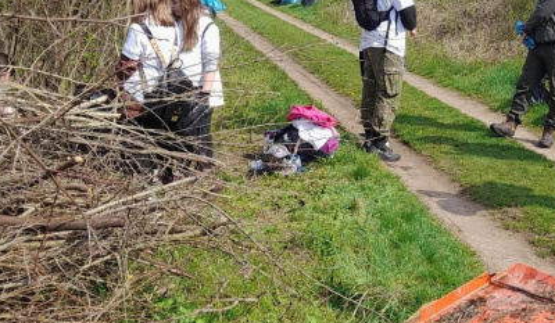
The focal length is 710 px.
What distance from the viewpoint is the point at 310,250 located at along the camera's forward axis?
212 inches

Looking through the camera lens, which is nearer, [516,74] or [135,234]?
[135,234]

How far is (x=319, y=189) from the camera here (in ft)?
21.4

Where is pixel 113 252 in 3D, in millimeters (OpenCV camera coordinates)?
(-844, 471, 3759)

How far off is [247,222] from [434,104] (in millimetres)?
4894

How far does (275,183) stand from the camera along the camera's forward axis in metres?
6.68

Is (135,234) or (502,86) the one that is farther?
(502,86)

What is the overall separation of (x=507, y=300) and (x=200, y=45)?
10.9 feet

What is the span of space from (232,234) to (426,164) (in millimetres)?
3433

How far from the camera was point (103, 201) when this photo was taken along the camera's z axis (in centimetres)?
405

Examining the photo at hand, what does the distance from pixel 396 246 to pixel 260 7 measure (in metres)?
18.1

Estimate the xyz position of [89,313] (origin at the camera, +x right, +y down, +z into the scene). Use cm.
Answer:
(-90, 73, 353)

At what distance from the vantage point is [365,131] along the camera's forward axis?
7.77 m

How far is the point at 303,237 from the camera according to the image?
5495 millimetres

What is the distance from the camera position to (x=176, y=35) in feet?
18.1

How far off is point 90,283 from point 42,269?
478 mm

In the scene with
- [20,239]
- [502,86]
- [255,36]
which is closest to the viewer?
[20,239]

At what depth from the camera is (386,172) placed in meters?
7.15

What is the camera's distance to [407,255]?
5.31m

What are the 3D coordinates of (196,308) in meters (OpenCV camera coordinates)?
(-0.50, 0.92, 4.51)

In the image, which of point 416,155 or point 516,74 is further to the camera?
point 516,74

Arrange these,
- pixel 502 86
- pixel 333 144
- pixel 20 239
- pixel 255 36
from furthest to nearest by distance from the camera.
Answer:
pixel 255 36 > pixel 502 86 > pixel 333 144 > pixel 20 239

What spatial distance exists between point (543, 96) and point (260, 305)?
19.7 ft
